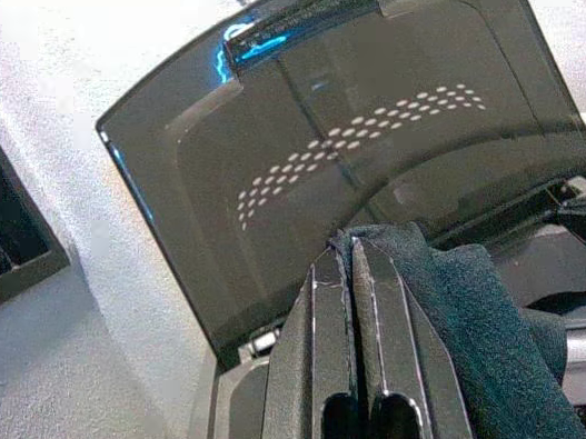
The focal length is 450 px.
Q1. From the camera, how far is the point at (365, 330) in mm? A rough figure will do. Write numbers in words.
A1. Seventy-seven millimetres

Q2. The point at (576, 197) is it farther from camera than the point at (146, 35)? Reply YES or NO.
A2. NO

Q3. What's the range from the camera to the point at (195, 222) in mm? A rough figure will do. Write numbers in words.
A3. Four hundred thirty-four millimetres

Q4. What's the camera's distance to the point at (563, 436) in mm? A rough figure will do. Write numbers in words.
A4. Ninety millimetres

